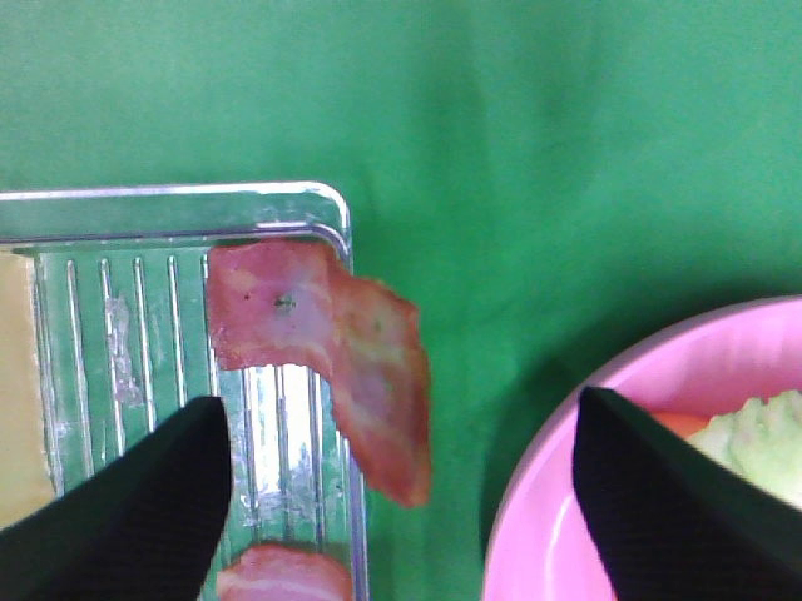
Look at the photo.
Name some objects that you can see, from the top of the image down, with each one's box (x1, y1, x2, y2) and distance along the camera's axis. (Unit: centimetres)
1. clear plastic tray: [0, 182, 370, 601], 20.8 cm
2. pink bowl: [482, 297, 802, 601], 21.6 cm
3. green lettuce: [688, 391, 802, 510], 19.0 cm

